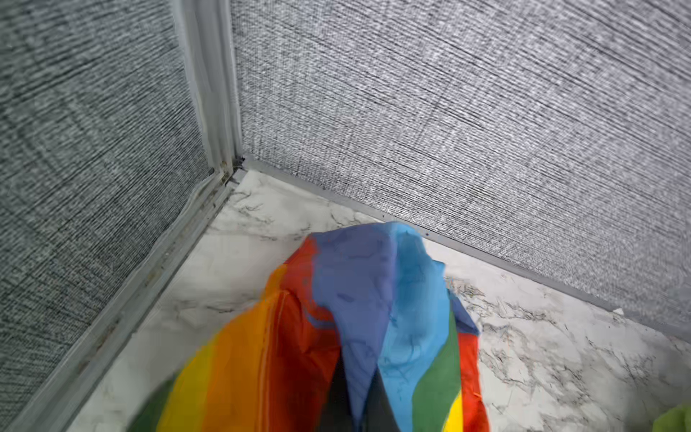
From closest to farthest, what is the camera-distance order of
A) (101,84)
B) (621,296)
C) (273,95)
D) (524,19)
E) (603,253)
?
(101,84) < (524,19) < (273,95) < (603,253) < (621,296)

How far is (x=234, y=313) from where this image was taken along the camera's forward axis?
0.282 meters

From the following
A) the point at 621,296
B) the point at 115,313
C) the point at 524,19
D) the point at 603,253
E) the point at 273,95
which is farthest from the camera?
the point at 621,296

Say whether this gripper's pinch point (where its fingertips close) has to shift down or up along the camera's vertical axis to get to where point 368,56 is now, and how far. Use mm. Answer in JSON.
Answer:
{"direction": "up", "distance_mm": 241}

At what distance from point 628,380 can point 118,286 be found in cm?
78.4

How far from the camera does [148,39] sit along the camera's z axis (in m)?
0.238

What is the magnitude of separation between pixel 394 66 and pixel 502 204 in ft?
0.905

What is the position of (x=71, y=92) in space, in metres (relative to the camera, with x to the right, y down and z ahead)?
(-0.226, -0.096, 0.193)

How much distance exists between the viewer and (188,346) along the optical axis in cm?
25.3

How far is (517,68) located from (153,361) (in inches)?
19.19

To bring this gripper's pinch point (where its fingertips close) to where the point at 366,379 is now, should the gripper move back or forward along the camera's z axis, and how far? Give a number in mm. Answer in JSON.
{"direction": "back", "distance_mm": 21}

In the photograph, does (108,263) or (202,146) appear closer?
(108,263)

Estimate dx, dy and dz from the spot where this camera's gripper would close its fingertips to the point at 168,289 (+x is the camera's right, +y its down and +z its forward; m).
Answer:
(-0.212, 0.023, 0.181)

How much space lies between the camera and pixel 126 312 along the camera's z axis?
271 mm

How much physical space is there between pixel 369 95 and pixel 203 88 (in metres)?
0.222

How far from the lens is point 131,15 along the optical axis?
0.710 ft

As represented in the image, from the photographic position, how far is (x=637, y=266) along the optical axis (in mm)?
441

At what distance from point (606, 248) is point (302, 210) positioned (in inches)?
21.13

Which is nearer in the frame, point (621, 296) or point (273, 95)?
point (273, 95)

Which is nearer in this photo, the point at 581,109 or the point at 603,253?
the point at 581,109

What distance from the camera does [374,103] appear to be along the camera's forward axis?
1.107ft

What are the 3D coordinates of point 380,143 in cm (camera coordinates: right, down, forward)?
(4.2, -11.3, 37.7)

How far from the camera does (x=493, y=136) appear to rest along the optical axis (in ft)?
1.103

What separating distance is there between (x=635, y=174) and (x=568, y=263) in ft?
0.643

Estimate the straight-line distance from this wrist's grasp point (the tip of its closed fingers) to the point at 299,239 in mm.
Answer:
276

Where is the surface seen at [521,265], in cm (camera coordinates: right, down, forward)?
(33.9, 8.5, 49.0)

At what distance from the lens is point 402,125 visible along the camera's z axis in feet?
1.153
